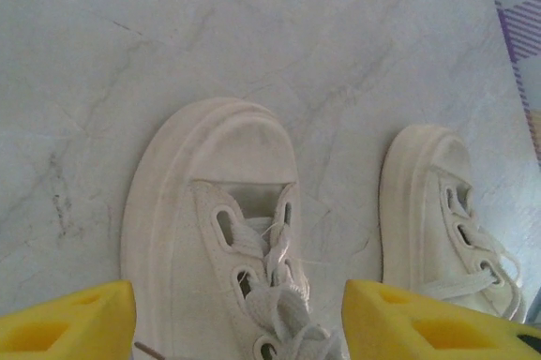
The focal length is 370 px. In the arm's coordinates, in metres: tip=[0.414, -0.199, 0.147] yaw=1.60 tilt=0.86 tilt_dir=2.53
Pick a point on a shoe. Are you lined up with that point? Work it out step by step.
Shoe: at (440, 255)
Spot straight below the gripper: (102, 266)
Offset right in the image: about 0.244 m
Offset up in the image: about -0.001 m
Image right, in the arm's axes = (cos(yaw), sin(yaw)) = (cos(1.60), sin(1.60)) = (-0.029, 1.000)
Image up, in the arm's axes = (-sin(yaw), cos(yaw)) = (-1.000, -0.029)
Move = offset right * image right + offset up * image up = 0.244 * (-0.029, 1.000) + (-0.001) * (-1.000, -0.029) = (-0.006, 0.244) m
Goal = tip + move = (0.414, -0.199) + (-0.006, 0.244) = (0.408, 0.045) m
Distance to move = sqrt((-0.006)^2 + 0.244^2) = 0.244 m
Lined up (within 0.02 m)? 0.244 >= 0.02, so no
